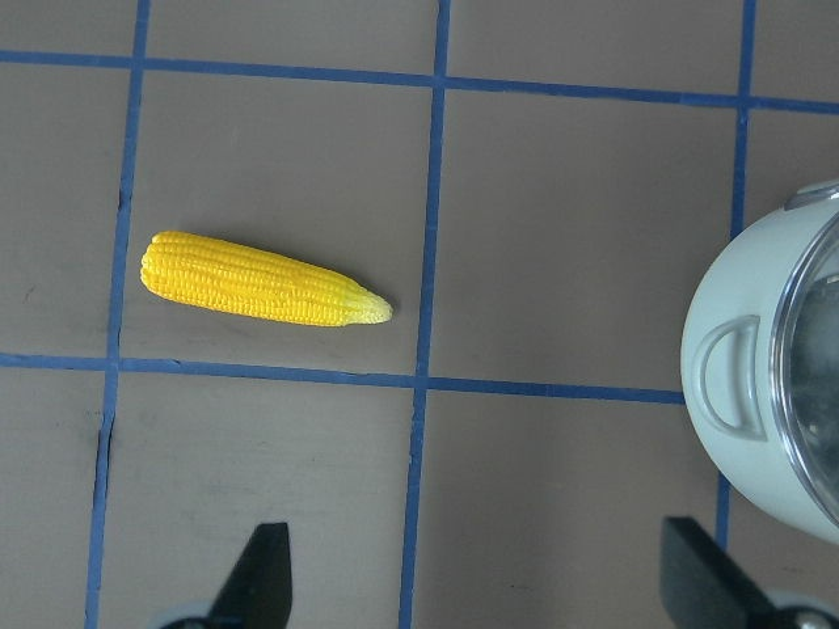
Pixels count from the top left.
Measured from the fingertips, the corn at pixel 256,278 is 31.5 cm away.
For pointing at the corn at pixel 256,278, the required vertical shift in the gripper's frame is up.
